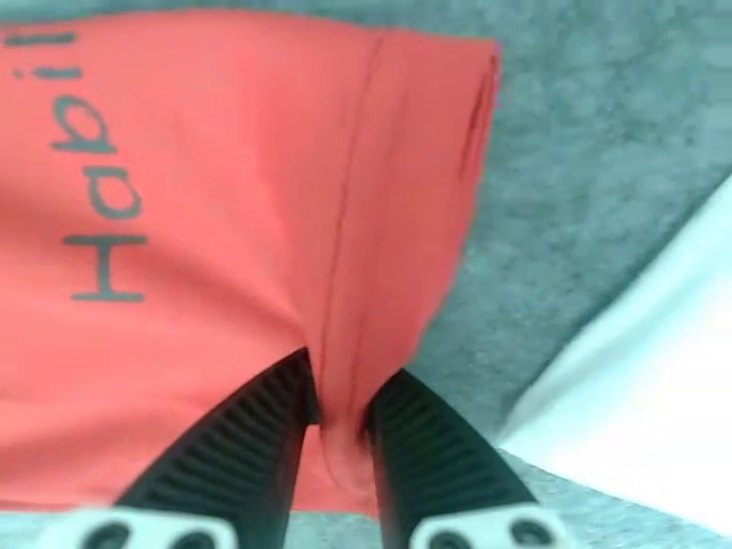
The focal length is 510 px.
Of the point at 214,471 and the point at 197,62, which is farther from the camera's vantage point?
the point at 197,62

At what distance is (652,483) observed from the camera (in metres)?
0.168

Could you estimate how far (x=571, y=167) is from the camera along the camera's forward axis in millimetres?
126

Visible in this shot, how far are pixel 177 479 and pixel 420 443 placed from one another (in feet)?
0.136

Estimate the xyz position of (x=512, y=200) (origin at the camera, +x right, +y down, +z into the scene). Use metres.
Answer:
(0.035, -0.019, 0.131)

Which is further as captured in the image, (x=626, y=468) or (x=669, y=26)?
(x=626, y=468)

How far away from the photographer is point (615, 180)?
0.127 meters

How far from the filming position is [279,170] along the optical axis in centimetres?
11.8

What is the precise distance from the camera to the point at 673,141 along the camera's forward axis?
0.399ft

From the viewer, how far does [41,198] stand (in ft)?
0.401

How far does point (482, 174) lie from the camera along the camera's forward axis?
128mm

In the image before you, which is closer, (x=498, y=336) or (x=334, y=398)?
(x=334, y=398)

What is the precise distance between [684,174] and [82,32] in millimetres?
141

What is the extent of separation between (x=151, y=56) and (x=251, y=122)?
0.079 ft

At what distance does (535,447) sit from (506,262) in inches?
2.63

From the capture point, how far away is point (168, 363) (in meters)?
0.140

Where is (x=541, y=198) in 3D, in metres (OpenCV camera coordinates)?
(0.042, -0.019, 0.130)

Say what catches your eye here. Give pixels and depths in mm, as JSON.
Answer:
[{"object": "white shirt", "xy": [641, 366], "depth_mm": 149}, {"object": "red shirt", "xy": [230, 206], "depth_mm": 123}]
